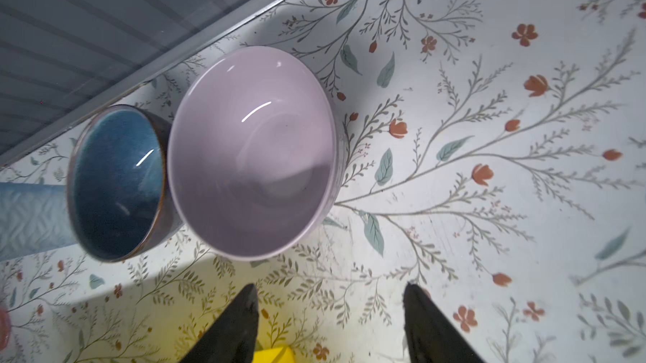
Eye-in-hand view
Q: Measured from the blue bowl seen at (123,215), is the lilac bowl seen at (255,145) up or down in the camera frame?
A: Up
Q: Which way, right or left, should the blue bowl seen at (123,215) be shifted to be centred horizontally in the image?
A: Right
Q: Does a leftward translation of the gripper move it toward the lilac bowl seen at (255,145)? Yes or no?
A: Yes
